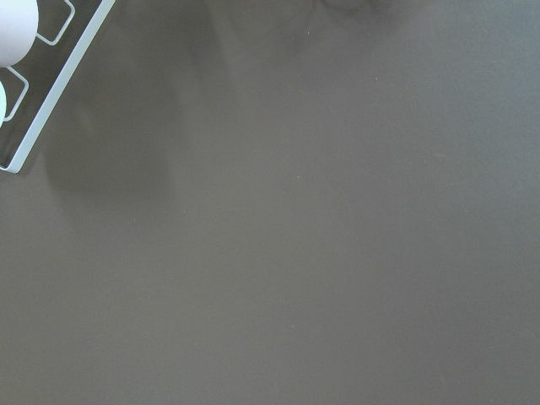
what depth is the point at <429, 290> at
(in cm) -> Approximately 33.6cm.
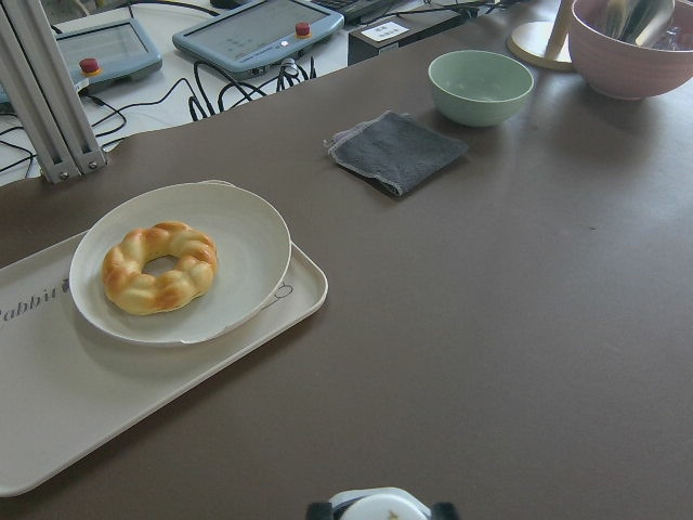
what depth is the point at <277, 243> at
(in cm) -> Approximately 48.8cm.
